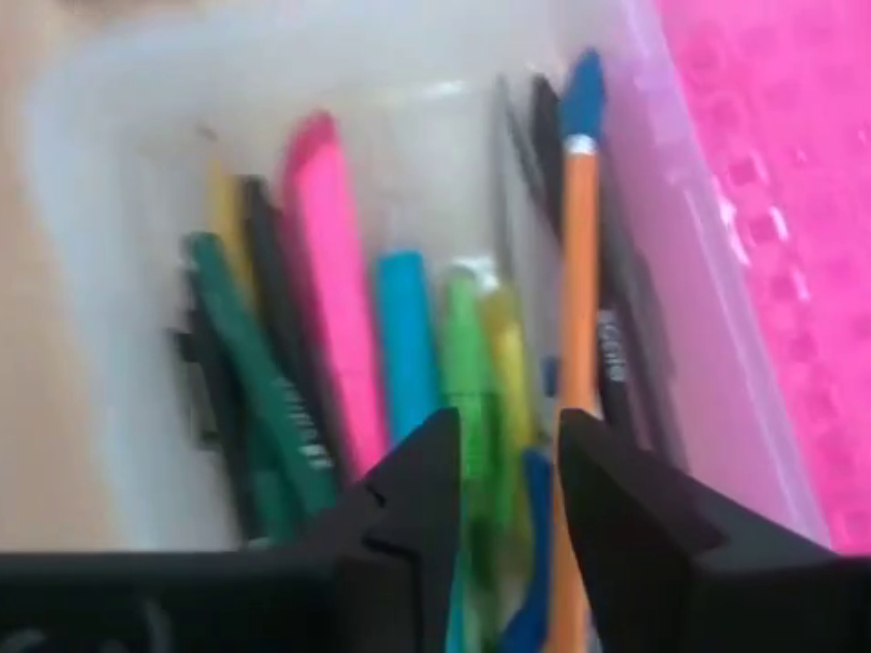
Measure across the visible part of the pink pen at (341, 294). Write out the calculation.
Actual span: about 1.6 cm
Opposite edges: (301, 301), (367, 291)
Span in pixels = sqrt((367 - 301)^2 + (301 - 291)^2) = 67 px
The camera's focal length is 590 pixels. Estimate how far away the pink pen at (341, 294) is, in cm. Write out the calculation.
Distance = focal length * actual span / span in pixels = 590 * 1.6 / 67 = 14.1 cm
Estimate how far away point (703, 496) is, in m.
0.071
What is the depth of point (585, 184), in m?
0.140
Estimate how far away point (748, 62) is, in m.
0.171
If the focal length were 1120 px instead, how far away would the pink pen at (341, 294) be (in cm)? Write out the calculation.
Distance = focal length * actual span / span in pixels = 1120 * 1.6 / 67 = 26.7 cm
